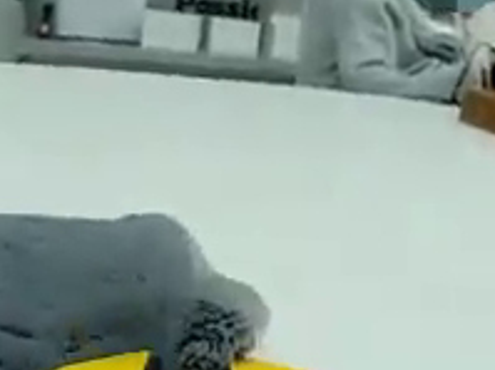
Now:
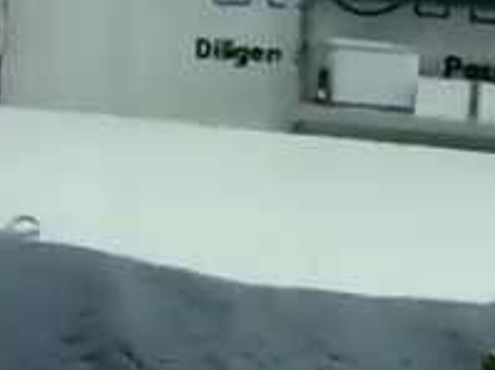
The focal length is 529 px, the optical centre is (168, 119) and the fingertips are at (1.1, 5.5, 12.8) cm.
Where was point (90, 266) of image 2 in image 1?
out of view
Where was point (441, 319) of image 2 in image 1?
[34, 238]
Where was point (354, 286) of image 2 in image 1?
out of view
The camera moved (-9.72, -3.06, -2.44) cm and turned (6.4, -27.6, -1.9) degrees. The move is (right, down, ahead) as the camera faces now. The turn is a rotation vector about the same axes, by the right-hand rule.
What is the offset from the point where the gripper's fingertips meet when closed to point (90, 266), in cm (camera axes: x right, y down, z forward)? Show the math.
Same point in image 1: out of view, so can't triangulate
Depth by eye ≈ 31.5 cm
Right of the camera ≈ -4.8 cm
Down from the camera ≈ 9.1 cm
Offset = (right, down, depth) - fingertips = (-4.8, 9.1, 31.5) - (1.1, 5.5, 12.8) = (-5.9, 3.6, 18.7) cm
Between the fingers? no
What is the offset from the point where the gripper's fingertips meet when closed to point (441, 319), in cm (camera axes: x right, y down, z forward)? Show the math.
Same point in image 1: (34, 238)
Lens distortion: too large to triangulate
Depth by eye ≈ 24.2 cm
Right of the camera ≈ 14.7 cm
Down from the camera ≈ 10.8 cm
Offset = (right, down, depth) - fingertips = (14.7, 10.8, 24.2) - (1.1, 5.5, 12.8) = (13.6, 5.3, 11.4) cm
Between the fingers? no
